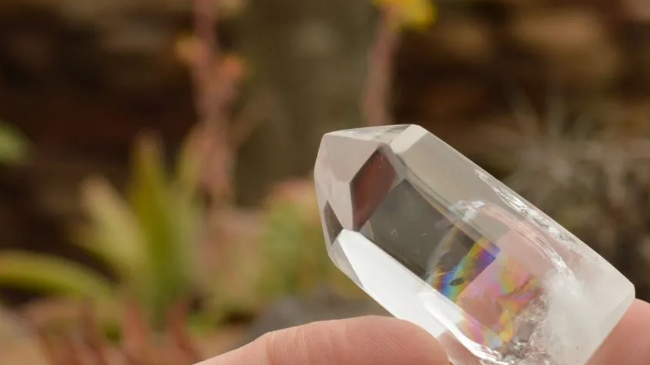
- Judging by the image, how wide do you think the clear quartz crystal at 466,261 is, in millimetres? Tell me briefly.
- 24 mm
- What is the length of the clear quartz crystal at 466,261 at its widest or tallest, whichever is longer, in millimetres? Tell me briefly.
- close to 50 mm
